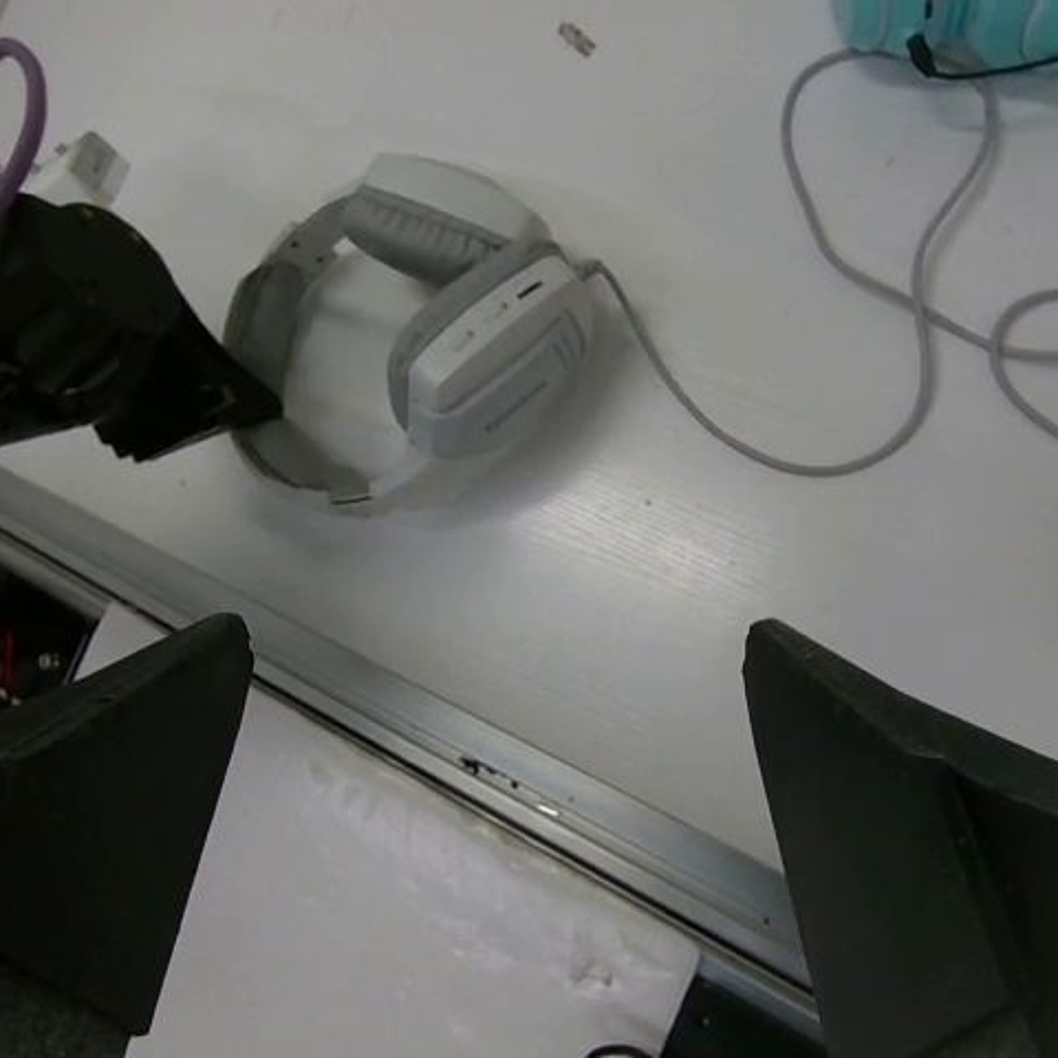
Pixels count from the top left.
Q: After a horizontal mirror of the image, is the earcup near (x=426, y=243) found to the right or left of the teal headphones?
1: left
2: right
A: 2
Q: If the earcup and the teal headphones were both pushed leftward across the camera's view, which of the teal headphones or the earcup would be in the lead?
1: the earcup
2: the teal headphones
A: 1
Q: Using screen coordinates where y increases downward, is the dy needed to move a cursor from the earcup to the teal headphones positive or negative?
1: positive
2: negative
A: 2
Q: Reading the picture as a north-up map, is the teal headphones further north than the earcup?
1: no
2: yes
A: 2
